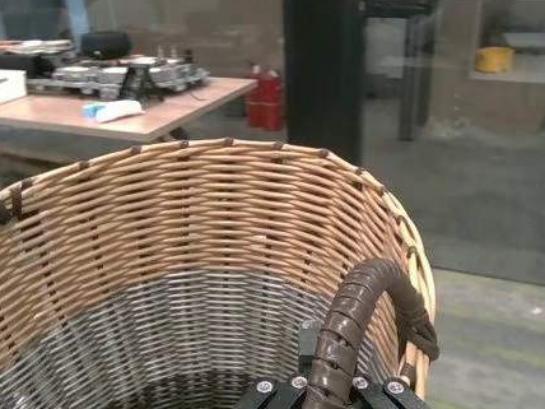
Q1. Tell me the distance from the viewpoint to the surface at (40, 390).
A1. approx. 400 millimeters

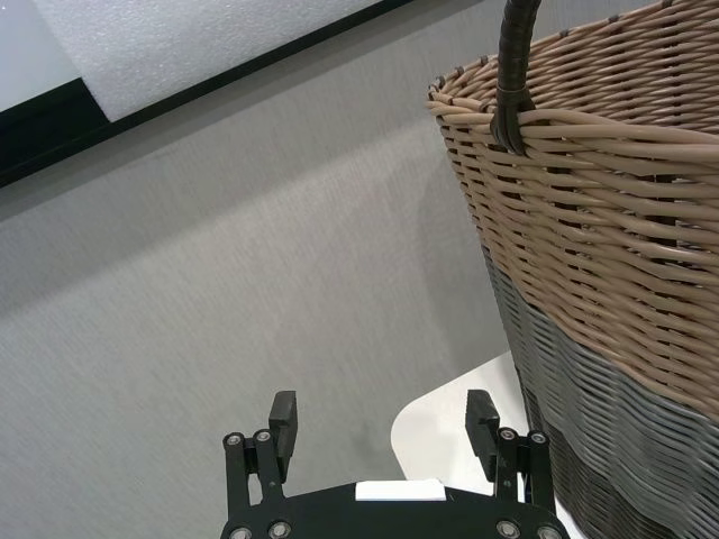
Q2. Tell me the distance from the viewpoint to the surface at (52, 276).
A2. approx. 480 millimeters

